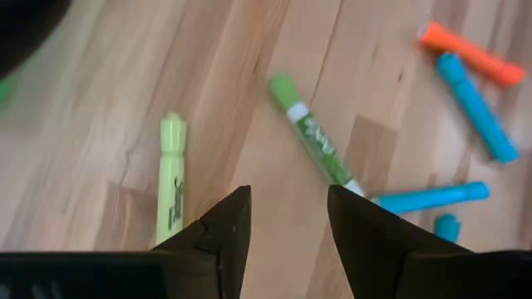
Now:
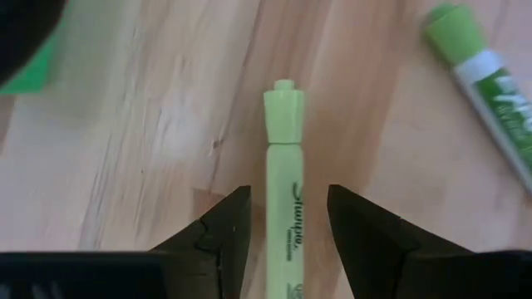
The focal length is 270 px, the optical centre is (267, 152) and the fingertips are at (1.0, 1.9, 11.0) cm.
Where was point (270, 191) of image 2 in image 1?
[161, 184]
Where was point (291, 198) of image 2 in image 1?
[174, 189]
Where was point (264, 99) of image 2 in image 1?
[161, 124]
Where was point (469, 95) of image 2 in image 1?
[295, 130]
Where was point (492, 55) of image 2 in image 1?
[303, 105]
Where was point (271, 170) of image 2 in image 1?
[162, 171]
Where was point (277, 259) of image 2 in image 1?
[163, 229]
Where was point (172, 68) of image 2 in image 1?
[99, 102]
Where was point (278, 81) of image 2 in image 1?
[170, 113]
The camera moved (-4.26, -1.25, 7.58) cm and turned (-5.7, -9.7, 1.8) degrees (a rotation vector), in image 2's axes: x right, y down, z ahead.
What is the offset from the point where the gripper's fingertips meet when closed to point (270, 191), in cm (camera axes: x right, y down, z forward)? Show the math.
Match in image 1: (161, 184)
Lens distortion: small
With the camera's turn undone = (161, 184) rotated by (5.7, 9.7, -1.8) degrees = (212, 158)
Disparity in x = 212 − 270 = -58 px
Pixels from centre = 212 − 267 = -55 px
Depth = (focal length × move right − pixels from centre × move ahead) / disparity = (270 × (-4.26) − (-55) × 7.58) / (-58) = (-1150.2 − (-416.9)) / (-58) = -733.3 / (-58) = 12.6 cm
Right of the camera = (x − centre x) × depth / focal length = (270 − 267) × 12.6 / 270 = 0.1 cm
Down from the camera = (y − centre y) × depth / focal length = (191 − 152) × 12.6 / 270 = 1.8 cm
From the fingertips = (right, down, depth) − fingertips = (0.1, 1.8, 12.6) − (1.0, 1.9, 11.0) = (-0.9, -0.1, 1.6) cm
If I closed now, would that point be between the fingertips? no
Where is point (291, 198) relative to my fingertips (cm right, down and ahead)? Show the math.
Match in image 1: (174, 189)
Lens distortion: small
With the camera's turn undone = (174, 189) rotated by (5.7, 9.7, -1.8) degrees = (224, 163)
Disparity in x = 224 − 291 = -67 px
Pixels from centre = 224 − 267 = -43 px
Depth = (focal length × move right − pixels from centre × move ahead) / disparity = (270 × (-4.26) − (-43) × 7.58) / (-67) = (-1150.2 − (-325.94)) / (-67) = -824.26 / (-67) = 12.3 cm
Right of the camera = (x − centre x) × depth / focal length = (291 − 267) × 12.3 / 270 = 1.1 cm
Down from the camera = (y − centre y) × depth / focal length = (198 − 152) × 12.3 / 270 = 2.1 cm
From the fingertips = (right, down, depth) − fingertips = (1.1, 2.1, 12.3) − (1.0, 1.9, 11.0) = (0.1, 0.2, 1.3) cm
If I closed now, would that point be between the fingertips? maybe
